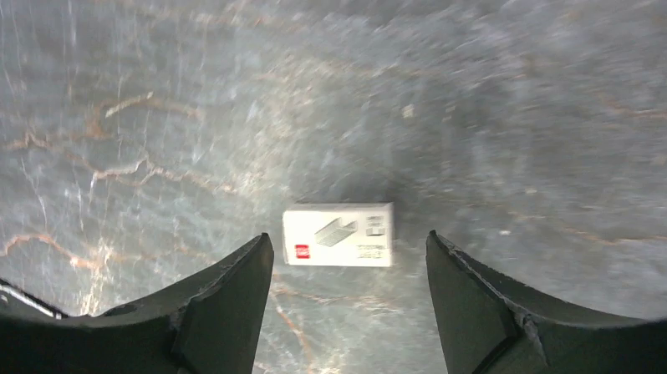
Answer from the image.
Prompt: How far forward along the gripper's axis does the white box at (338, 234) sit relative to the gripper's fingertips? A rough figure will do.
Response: 0.02 m

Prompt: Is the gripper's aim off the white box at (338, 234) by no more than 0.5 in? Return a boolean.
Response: False

